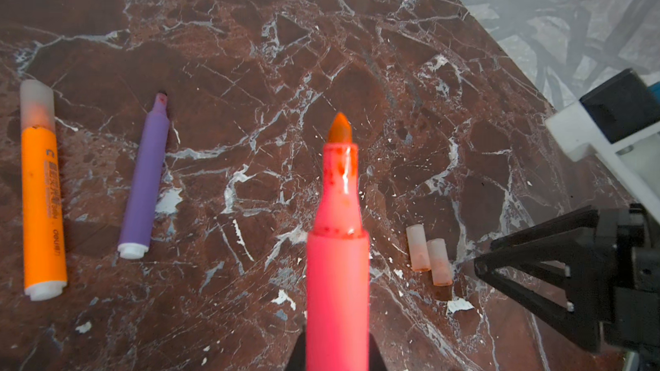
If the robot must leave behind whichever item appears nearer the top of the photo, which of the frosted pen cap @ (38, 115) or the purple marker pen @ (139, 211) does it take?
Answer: the purple marker pen
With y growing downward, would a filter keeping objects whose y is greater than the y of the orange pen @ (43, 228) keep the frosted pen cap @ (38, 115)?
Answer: no
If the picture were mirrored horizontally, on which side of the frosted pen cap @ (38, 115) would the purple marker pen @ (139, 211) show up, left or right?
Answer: left
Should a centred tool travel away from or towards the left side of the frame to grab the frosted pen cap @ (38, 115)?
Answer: towards
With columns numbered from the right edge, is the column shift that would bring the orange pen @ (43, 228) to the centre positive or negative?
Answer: negative
